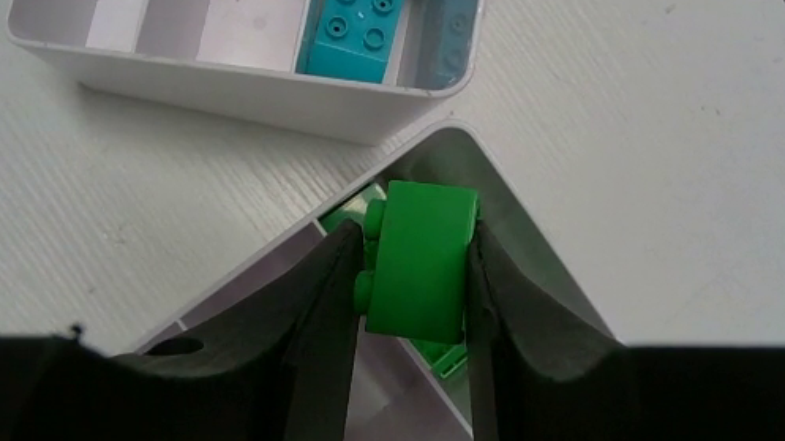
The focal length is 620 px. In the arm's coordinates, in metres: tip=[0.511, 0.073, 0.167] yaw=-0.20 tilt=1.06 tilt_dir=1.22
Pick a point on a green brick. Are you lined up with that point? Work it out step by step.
Green brick: pixel (424, 275)
Going straight down, the gripper lands at: (413, 234)
Offset right in the picture ≈ -0.001 m
Offset up in the picture ≈ -0.009 m
Picture right, in the arm's axes = (cos(yaw), sin(yaw)) = (cos(-0.20), sin(-0.20)) = (0.980, -0.199)
Picture up, in the arm's axes = (-sin(yaw), cos(yaw)) = (0.199, 0.980)
Move = offset right × picture right + offset up × picture up = -0.001 × (0.980, -0.199) + (-0.009) × (0.199, 0.980) = (-0.003, -0.009) m
Goal = tip + move = (0.511, 0.073) + (-0.003, -0.009) = (0.508, 0.064) m
Length of the move = √((-0.003)² + (-0.009)²) = 0.009 m
Lined up (within 0.02 m)? 0.009 < 0.02, so yes
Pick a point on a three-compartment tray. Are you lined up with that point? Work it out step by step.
Three-compartment tray: pixel (171, 70)
Going straight down, the gripper lands at: (413, 234)
Offset right in the picture ≈ -0.068 m
Offset up in the picture ≈ 0.054 m
Picture right, in the arm's axes = (cos(yaw), sin(yaw)) = (cos(-0.20), sin(-0.20)) = (0.980, -0.199)
Picture up, in the arm's axes = (-sin(yaw), cos(yaw)) = (0.199, 0.980)
Move = offset right × picture right + offset up × picture up = -0.068 × (0.980, -0.199) + 0.054 × (0.199, 0.980) = (-0.056, 0.066) m
Goal = tip + move = (0.511, 0.073) + (-0.056, 0.066) = (0.455, 0.139) m
Length of the move = √((-0.056)² + 0.066²) = 0.087 m
Lined up (within 0.02 m)? 0.087 ≥ 0.02, so no
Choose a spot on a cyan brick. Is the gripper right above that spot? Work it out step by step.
Cyan brick: pixel (354, 15)
Going straight down, the gripper lands at: (413, 234)
Offset right in the picture ≈ -0.005 m
Offset up in the picture ≈ 0.095 m
Picture right, in the arm's axes = (cos(yaw), sin(yaw)) = (cos(-0.20), sin(-0.20)) = (0.980, -0.199)
Picture up, in the arm's axes = (-sin(yaw), cos(yaw)) = (0.199, 0.980)
Move = offset right × picture right + offset up × picture up = -0.005 × (0.980, -0.199) + 0.095 × (0.199, 0.980) = (0.014, 0.094) m
Goal = tip + move = (0.511, 0.073) + (0.014, 0.094) = (0.525, 0.167) m
Length of the move = √(0.014² + 0.094²) = 0.095 m
Lined up (within 0.02 m)? 0.095 ≥ 0.02, so no
